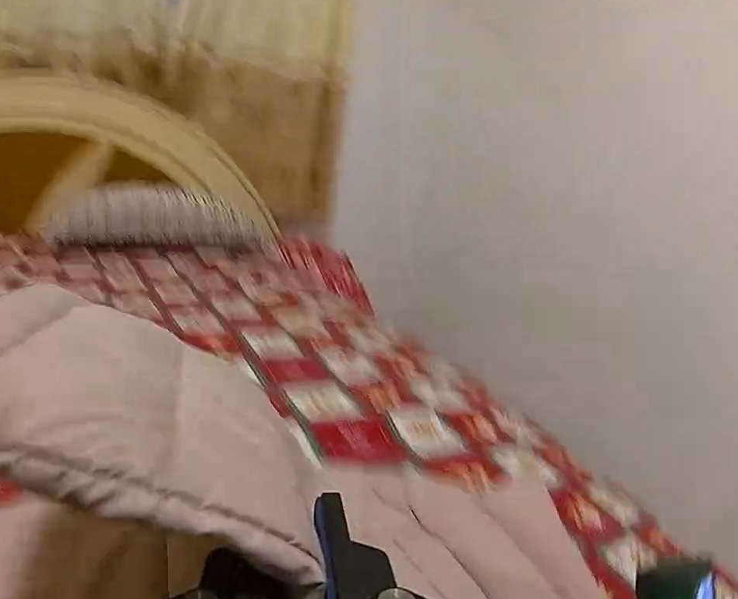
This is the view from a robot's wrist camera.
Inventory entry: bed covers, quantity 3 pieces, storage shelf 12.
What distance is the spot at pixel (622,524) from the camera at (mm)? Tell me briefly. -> 430mm, roughly.
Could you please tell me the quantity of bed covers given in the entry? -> 3 pieces
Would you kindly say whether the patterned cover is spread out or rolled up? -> Spread out
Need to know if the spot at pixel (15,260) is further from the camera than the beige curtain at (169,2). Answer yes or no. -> no
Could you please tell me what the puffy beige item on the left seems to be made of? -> It seems to be made of padded, quilted fabric.
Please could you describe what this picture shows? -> A blurry view of a bed with a red and white checked cover, puffy beige fabric on top, a curved cream headboard, a curtain behind it and a plain pale wall to the right, with dark gripper parts at the bottom edge.
